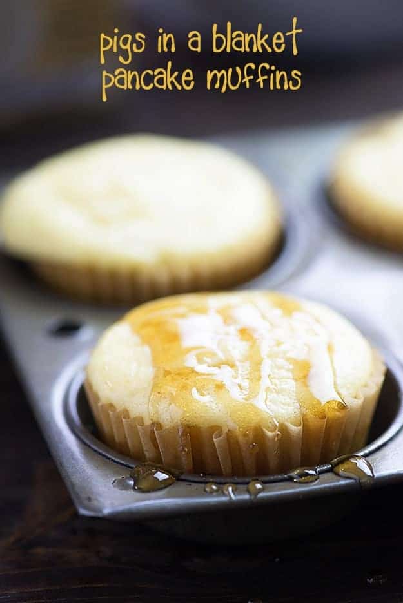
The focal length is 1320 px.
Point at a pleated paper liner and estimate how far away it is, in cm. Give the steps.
Pixel: (237, 442)
Opposite edges: (106, 442), (366, 432)
Apparent size = sqrt((366 - 106)^2 + (442 - 432)^2) = 260 px
True size: about 6.0 cm
Depth = focal length * true size / apparent size = 1320 * 6.0 / 260 = 30.5 cm
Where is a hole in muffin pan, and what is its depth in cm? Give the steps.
Pixel: (64, 327)
Opposite edges: (46, 329), (83, 325)
Apparent size = sqrt((83 - 46)^2 + (329 - 325)^2) = 37 px
True size: about 1.0 cm
Depth = focal length * true size / apparent size = 1320 * 1.0 / 37 = 35.7 cm
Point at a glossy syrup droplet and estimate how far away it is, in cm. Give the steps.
Pixel: (151, 477)
Opposite edges: (130, 475), (175, 479)
Apparent size = sqrt((175 - 130)^2 + (479 - 475)^2) = 45 px
True size: about 1.0 cm
Depth = focal length * true size / apparent size = 1320 * 1.0 / 45 = 29.3 cm
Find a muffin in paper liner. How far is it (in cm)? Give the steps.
Pixel: (229, 436)
Opposite edges: (85, 387), (379, 392)
Apparent size = sqrt((379 - 85)^2 + (392 - 387)^2) = 294 px
True size: about 6.9 cm
Depth = focal length * true size / apparent size = 1320 * 6.9 / 294 = 31.0 cm
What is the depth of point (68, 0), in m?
0.502
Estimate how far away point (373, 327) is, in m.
0.359
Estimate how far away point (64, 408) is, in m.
0.332
